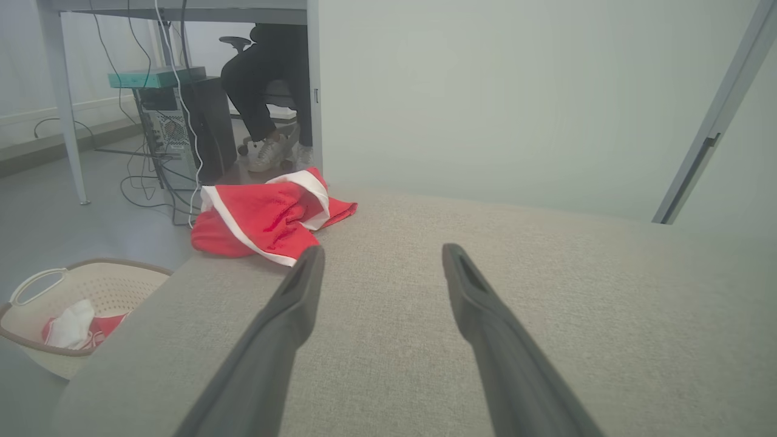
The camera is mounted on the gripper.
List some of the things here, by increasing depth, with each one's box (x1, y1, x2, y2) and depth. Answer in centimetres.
1. red and white cloth: [191, 168, 357, 266], 35.0 cm
2. red and white cloth: [42, 299, 127, 350], 59.1 cm
3. teal box: [108, 66, 206, 88], 106.0 cm
4. black computer tower: [135, 77, 237, 190], 124.2 cm
5. black office chair: [219, 36, 296, 156], 157.5 cm
6. white sneaker: [294, 143, 313, 171], 165.9 cm
7. white sneaker: [247, 134, 292, 172], 177.0 cm

